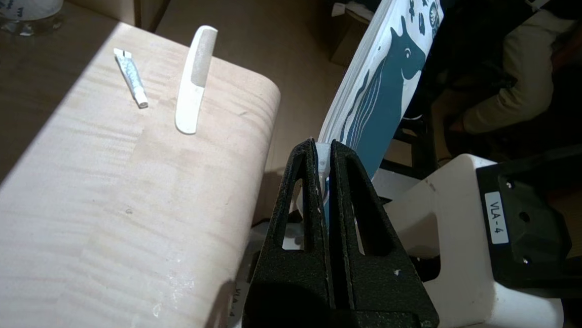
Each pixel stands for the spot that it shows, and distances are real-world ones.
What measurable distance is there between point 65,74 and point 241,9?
135.9 cm

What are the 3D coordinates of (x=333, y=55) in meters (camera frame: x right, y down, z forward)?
(0.203, -0.515, 1.565)

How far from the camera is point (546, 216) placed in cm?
23.6

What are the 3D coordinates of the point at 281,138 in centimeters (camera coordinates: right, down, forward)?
(-3.7, -9.7, 130.1)

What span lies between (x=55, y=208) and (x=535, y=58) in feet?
4.976

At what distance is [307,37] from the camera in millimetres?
1634

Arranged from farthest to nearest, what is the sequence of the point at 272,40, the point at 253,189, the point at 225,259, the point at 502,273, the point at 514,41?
the point at 272,40, the point at 514,41, the point at 253,189, the point at 225,259, the point at 502,273

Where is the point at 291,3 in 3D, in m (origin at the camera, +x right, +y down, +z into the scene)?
(0.004, -0.827, 1.705)

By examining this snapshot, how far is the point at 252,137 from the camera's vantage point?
1.219 ft

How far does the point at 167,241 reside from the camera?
0.944 ft

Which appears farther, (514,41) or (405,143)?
(514,41)

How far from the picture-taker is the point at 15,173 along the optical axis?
0.273m

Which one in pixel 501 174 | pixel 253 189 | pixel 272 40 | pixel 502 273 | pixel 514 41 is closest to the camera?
pixel 502 273

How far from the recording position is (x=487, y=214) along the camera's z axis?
0.791 feet

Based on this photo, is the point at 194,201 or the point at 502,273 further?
the point at 194,201

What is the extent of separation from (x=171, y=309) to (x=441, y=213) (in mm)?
243

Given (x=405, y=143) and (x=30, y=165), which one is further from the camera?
(x=405, y=143)

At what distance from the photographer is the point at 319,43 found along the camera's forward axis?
1.647 meters

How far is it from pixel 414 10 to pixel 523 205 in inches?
6.41

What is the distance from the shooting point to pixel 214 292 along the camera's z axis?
0.932 feet

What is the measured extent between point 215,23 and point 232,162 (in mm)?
1277

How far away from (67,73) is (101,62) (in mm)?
34

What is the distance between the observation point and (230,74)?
401 millimetres
